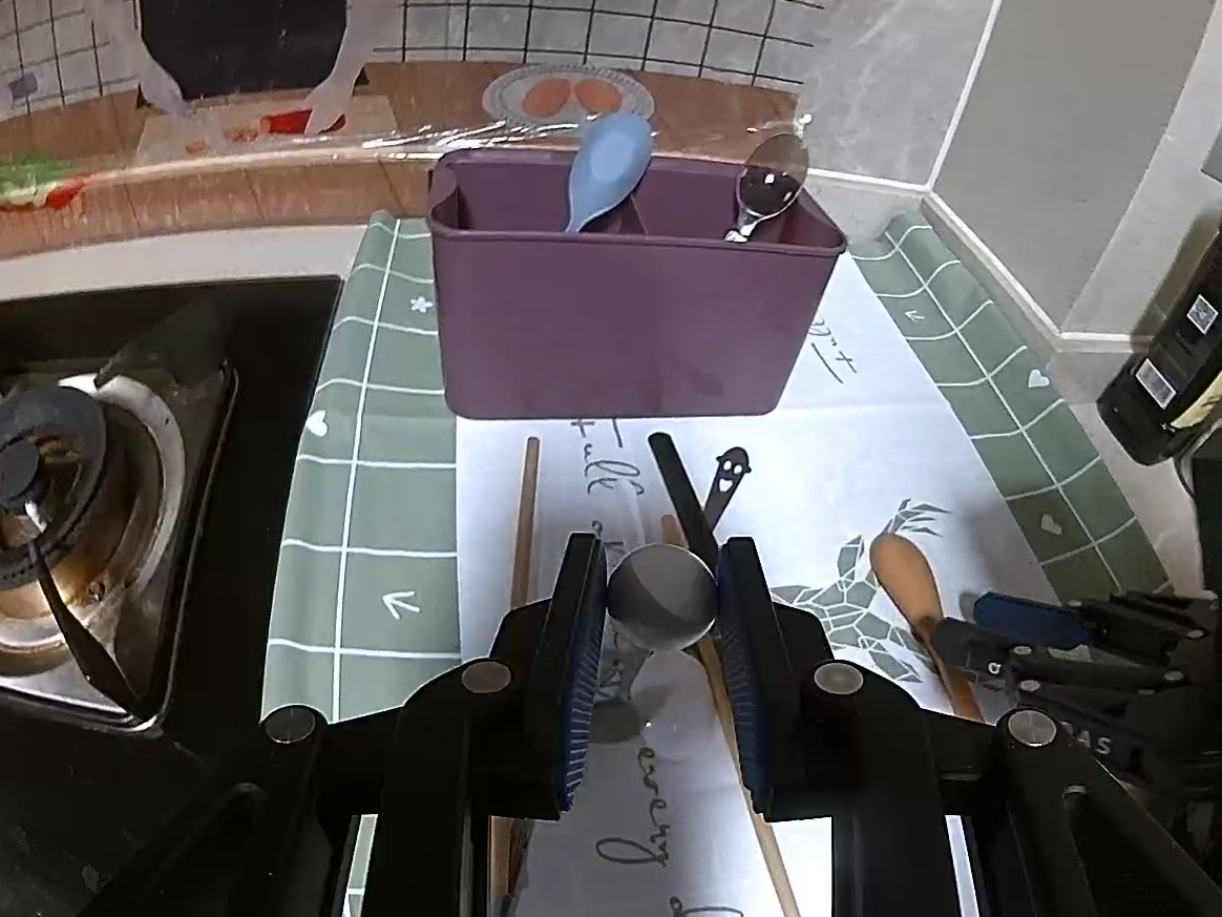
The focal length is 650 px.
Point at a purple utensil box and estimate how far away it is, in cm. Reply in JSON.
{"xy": [634, 295], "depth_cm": 28.1}
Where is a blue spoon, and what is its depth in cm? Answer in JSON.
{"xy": [608, 169], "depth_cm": 30.5}
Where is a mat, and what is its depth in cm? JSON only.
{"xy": [361, 505], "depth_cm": 26.5}
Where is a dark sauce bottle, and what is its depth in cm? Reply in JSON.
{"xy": [1210, 327], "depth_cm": 31.7}
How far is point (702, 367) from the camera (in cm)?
31.9
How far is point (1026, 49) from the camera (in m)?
0.383
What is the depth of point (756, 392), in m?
0.341
